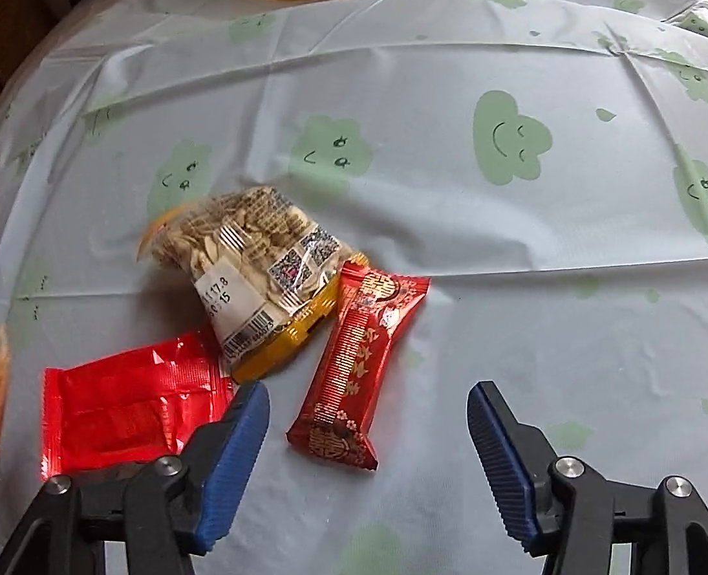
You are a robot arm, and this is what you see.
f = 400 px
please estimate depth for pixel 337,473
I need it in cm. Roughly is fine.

14 cm

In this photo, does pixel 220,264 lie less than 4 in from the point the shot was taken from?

nope

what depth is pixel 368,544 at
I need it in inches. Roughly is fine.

5 in

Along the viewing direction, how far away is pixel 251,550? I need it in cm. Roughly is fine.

13 cm

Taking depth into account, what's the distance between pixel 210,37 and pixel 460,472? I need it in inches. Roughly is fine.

14 in

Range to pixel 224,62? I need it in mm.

259 mm

